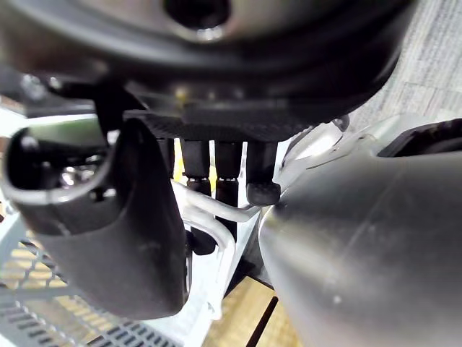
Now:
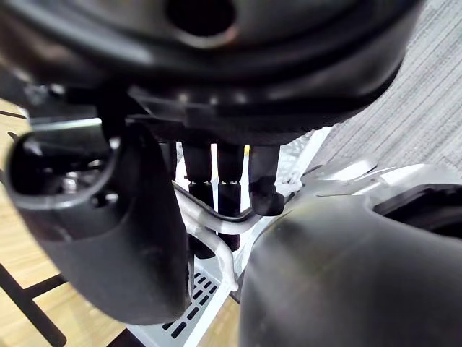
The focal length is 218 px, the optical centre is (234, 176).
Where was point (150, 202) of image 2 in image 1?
on the gripper
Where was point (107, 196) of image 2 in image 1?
moved
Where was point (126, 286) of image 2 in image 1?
on the gripper
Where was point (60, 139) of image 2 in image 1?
moved
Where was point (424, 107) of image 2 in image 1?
hidden
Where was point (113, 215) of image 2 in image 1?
on the gripper
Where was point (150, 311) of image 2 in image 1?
on the gripper
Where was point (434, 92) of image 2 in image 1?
hidden
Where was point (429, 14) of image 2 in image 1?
out of view
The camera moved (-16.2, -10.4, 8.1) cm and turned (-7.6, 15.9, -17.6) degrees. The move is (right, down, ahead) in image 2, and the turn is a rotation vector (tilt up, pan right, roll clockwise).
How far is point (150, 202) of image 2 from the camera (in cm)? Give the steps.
Match in image 1: it moves with the camera, so can't triangulate
Estimated depth ≈ 5.3 cm
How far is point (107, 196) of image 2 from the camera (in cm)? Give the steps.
Match in image 1: it moved, so can't triangulate
Estimated depth ≈ 4.3 cm
